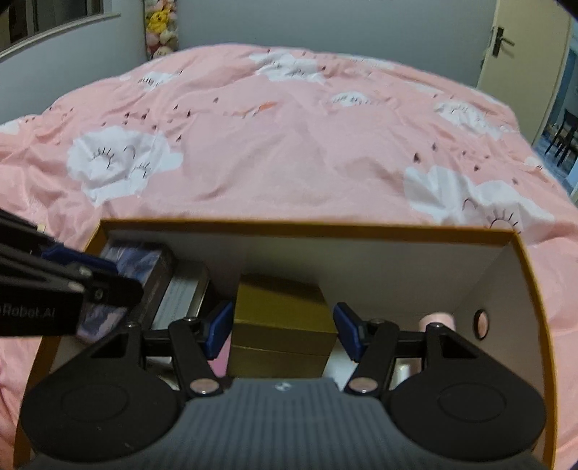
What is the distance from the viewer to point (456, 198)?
0.306m

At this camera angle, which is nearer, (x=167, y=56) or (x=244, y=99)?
(x=244, y=99)

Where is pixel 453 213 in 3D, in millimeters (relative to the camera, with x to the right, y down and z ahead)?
(213, -39, 292)

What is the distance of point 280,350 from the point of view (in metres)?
0.134

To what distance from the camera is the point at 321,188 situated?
0.270m

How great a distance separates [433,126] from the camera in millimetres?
500

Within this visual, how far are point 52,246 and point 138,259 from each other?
0.232 ft

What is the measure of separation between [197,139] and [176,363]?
0.375 meters

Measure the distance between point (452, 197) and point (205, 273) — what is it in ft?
1.019

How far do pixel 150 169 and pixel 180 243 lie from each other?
0.260m

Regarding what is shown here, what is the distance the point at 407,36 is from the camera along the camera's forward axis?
51.99 inches

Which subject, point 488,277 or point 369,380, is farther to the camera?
point 488,277

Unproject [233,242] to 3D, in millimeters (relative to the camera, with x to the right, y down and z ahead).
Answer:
(-32, -2, 171)

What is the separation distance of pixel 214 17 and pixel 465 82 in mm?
1939

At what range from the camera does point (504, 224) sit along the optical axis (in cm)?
26.5

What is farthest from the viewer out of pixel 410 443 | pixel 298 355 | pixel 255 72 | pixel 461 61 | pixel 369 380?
pixel 461 61

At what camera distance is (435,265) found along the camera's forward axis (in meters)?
0.159

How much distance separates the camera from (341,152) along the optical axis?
31.7 cm

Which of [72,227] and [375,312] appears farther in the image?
[72,227]

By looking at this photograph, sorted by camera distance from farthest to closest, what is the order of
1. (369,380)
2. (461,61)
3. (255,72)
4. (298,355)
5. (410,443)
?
(461,61)
(255,72)
(298,355)
(369,380)
(410,443)

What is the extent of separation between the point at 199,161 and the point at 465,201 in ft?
1.164

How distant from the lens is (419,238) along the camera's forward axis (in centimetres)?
14.1

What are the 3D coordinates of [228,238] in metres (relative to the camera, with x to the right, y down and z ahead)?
(-0.035, -0.004, 0.169)
